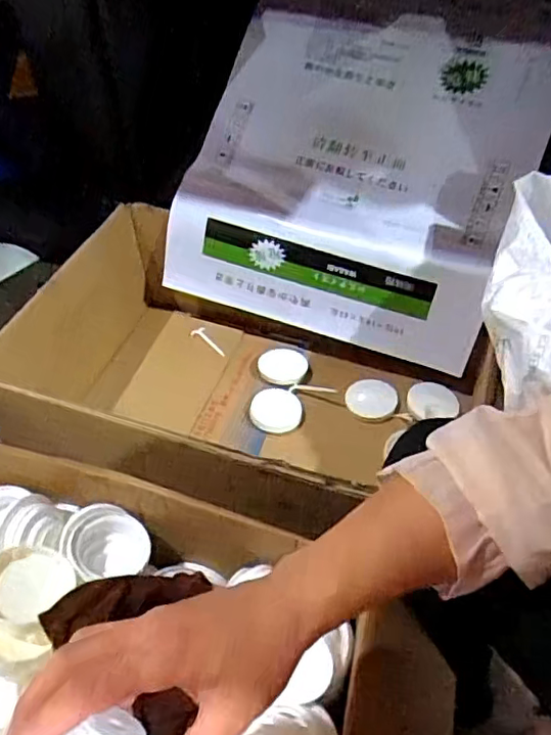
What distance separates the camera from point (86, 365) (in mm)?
1204

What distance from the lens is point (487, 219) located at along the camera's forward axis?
104.2 cm

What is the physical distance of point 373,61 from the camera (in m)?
1.168

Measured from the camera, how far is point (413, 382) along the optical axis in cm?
114.9

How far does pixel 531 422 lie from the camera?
0.390 m

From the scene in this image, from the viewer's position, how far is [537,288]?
0.783 meters

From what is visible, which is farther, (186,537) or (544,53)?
(544,53)

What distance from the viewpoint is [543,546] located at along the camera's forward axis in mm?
370

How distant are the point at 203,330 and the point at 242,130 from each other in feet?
1.316

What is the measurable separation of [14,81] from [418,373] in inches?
34.60

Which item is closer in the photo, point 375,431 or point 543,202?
point 543,202

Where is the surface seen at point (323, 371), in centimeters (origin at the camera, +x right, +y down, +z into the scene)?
(9.3, 0.8, 118.2)

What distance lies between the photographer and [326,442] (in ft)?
3.458

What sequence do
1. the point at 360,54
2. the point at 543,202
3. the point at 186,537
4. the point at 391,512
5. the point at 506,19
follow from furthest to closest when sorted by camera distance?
the point at 506,19 > the point at 360,54 > the point at 543,202 > the point at 186,537 > the point at 391,512

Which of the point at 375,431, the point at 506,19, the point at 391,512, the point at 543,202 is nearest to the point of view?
the point at 391,512

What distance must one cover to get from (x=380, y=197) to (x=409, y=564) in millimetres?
886

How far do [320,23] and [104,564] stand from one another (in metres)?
0.986

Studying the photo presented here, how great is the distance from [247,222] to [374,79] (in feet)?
1.201

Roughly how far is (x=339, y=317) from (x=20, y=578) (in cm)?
69.9

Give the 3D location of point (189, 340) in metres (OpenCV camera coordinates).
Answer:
(-0.175, -0.054, 1.245)

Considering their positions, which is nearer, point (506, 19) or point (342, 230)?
point (342, 230)

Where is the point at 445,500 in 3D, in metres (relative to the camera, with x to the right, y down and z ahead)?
(0.103, 0.081, 0.369)

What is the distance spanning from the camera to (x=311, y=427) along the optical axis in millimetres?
1071
